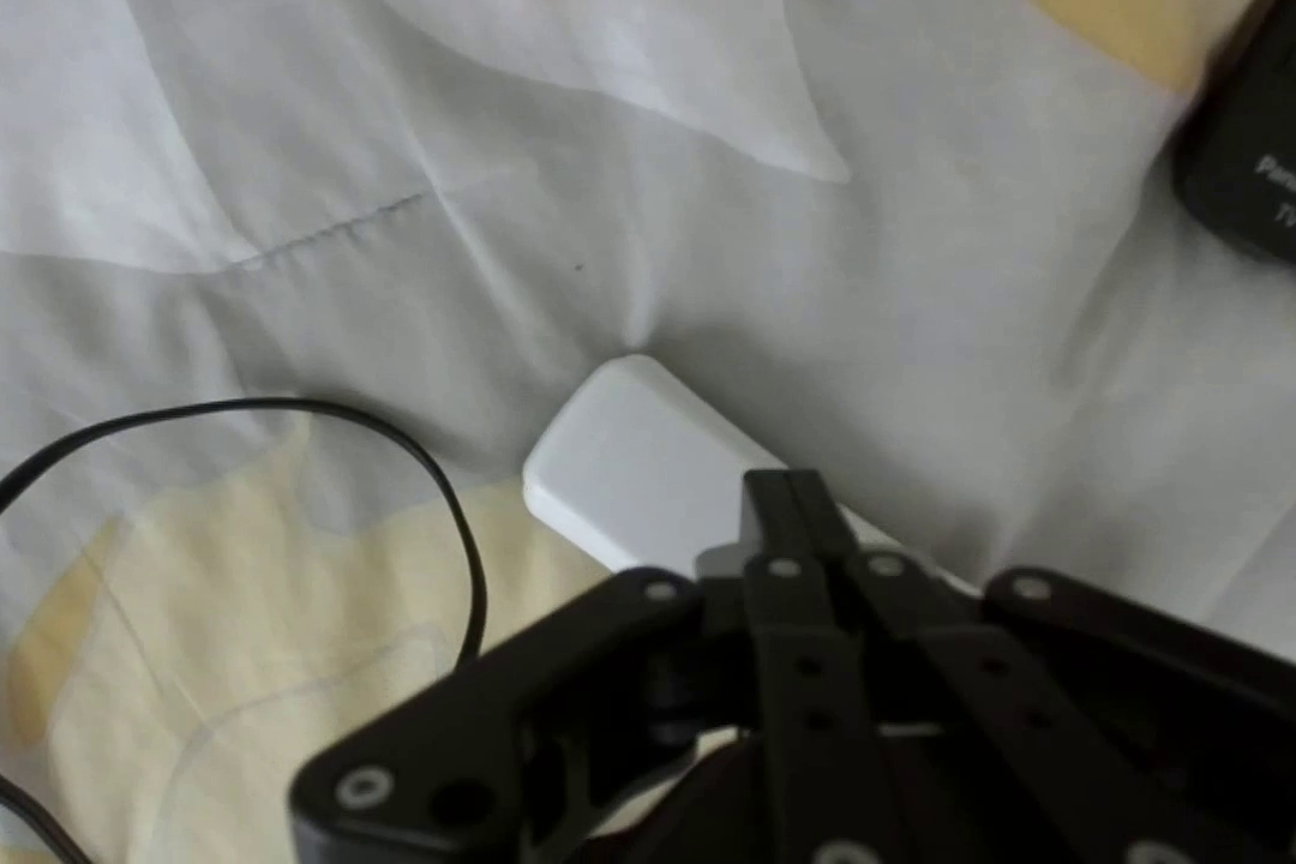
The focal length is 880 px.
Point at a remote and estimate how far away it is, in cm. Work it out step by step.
Location: (649, 472)
Opposite edges: (594, 557), (704, 401)
Span in the image = sqrt((704 - 594)**2 + (557 - 401)**2) = 191 px
True span ~ 4.5 cm
Depth = focal length * true span / span in the image = 880 * 4.5 / 191 = 20.7 cm
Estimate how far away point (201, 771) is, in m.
0.239
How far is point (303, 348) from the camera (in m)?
0.215
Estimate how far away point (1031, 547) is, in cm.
23.1
